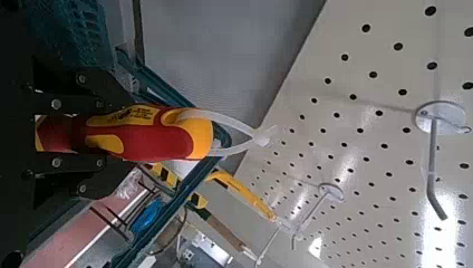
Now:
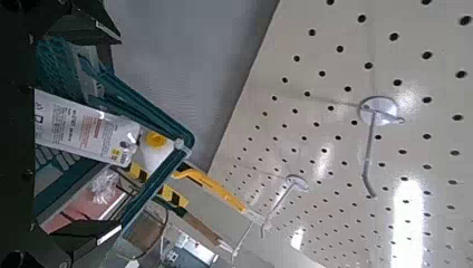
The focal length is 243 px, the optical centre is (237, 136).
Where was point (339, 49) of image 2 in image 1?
[397, 47]
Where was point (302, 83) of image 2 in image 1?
[348, 85]
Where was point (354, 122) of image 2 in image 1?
[406, 129]
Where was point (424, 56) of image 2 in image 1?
out of view
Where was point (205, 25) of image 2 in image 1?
[243, 21]
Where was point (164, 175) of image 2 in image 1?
[199, 178]
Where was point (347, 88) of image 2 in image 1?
[402, 92]
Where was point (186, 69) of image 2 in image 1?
[219, 68]
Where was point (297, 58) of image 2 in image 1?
[345, 57]
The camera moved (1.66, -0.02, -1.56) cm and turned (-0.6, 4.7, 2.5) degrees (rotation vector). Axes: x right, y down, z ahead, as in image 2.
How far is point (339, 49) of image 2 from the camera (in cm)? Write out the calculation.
Match in image 1: (397, 47)
Lens distortion: small
Corrected for the turn = (397, 47) rotated by (0.6, -4.7, -2.5) degrees = (367, 42)
Disparity in x = 367 − 339 = 28 px
Pixels from centre = 367 − 237 = 130 px
Depth = (focal length × move right − pixels from centre × move ahead) ÷ disparity = (243 × 1.66 − 130 × (-1.56)) ÷ 28 = (403.38 − (-202.8)) ÷ 28 = 606.18 ÷ 28 = 21.6 cm
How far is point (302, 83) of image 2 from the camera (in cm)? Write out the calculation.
Match in image 1: (348, 85)
Lens distortion: small
Corrected for the turn = (348, 85) rotated by (0.6, -4.7, -2.5) degrees = (323, 80)
Disparity in x = 323 − 302 = 21 px
Pixels from centre = 323 − 237 = 86 px
Depth = (focal length × move right − pixels from centre × move ahead) ÷ disparity = (243 × 1.66 − 86 × (-1.56)) ÷ 21 = (403.38 − (-134.16)) ÷ 21 = 537.54 ÷ 21 = 25.6 cm
